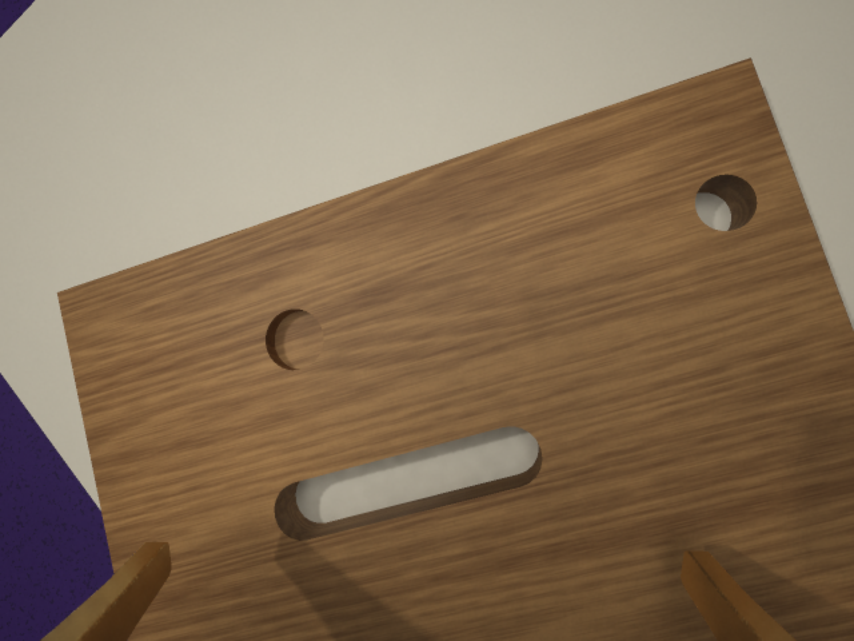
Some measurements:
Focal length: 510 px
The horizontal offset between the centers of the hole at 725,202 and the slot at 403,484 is 104 mm.
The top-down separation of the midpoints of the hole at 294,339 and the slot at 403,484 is 47 mm.
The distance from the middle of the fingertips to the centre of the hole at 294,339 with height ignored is 61 mm.
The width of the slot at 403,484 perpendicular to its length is 15 mm.
